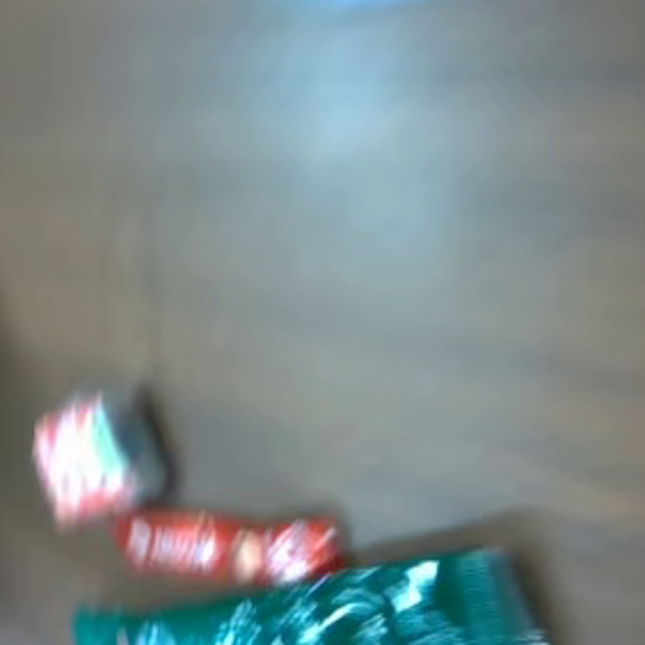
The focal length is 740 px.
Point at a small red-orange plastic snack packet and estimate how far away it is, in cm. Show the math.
Pixel: (190, 545)
Opposite edges: (227, 581), (231, 519)
Size in the image = sqrt((231 - 227)^2 + (581 - 519)^2) = 62 px
Physical size ≈ 3.1 cm
Depth = focal length * physical size / size in the image = 740 * 3.1 / 62 = 37.0 cm
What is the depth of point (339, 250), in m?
0.336
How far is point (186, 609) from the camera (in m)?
0.395
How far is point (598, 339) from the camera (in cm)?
27.0
